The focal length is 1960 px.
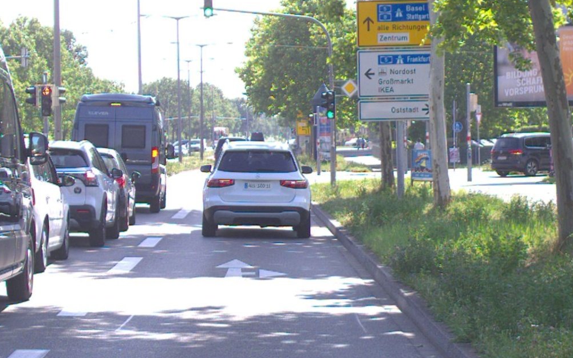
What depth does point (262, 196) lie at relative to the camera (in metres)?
32.0

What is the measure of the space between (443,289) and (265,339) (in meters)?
2.88

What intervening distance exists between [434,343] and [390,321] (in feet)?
6.06

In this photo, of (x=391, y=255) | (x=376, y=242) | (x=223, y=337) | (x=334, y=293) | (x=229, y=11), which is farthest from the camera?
(x=229, y=11)

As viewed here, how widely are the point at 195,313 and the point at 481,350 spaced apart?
4712mm

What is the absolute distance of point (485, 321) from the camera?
1359 centimetres

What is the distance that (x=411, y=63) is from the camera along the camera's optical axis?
4749 centimetres

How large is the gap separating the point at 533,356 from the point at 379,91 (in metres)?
35.9

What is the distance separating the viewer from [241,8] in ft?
185

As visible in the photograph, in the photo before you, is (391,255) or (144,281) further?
(391,255)

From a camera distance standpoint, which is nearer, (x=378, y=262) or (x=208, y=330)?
(x=208, y=330)

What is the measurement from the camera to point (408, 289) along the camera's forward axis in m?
19.6

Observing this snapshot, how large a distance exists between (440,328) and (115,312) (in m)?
3.37

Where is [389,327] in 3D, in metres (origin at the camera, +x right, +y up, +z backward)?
(0.87, -1.26, -16.64)

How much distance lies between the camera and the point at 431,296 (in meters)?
18.0

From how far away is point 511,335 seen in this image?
501 inches

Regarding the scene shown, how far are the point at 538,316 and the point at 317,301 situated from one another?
5988 millimetres

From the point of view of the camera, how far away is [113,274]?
898 inches

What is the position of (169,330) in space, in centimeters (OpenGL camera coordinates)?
(-97, -125, -1625)

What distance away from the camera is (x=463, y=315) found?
49.9 feet

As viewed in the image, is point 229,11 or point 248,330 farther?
point 229,11

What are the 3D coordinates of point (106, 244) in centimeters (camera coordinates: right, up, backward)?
(-267, -96, -2911)

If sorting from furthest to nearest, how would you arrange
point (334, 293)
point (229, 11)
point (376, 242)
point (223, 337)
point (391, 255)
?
point (229, 11)
point (376, 242)
point (391, 255)
point (334, 293)
point (223, 337)
